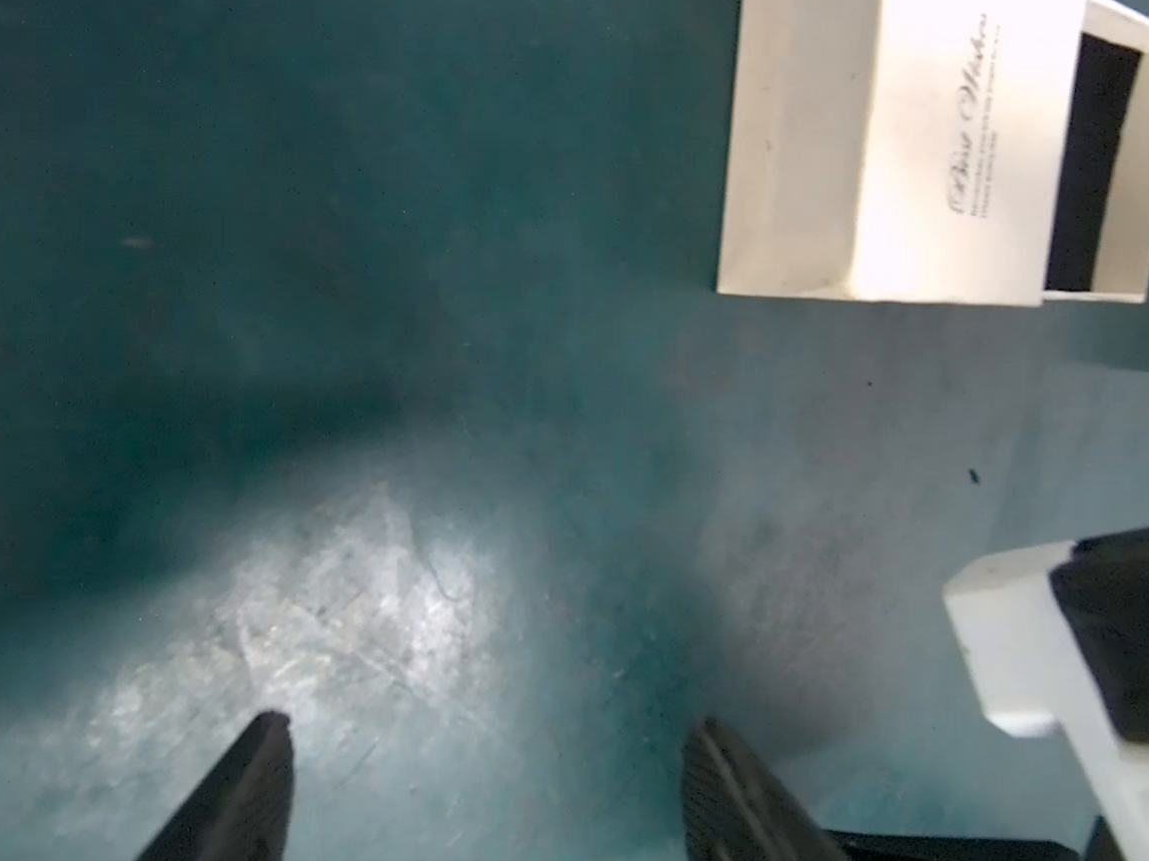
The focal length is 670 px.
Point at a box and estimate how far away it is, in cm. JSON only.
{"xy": [909, 10], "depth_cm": 13.4}
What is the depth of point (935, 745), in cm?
24.6
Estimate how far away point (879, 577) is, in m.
0.21
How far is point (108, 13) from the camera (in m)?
0.10
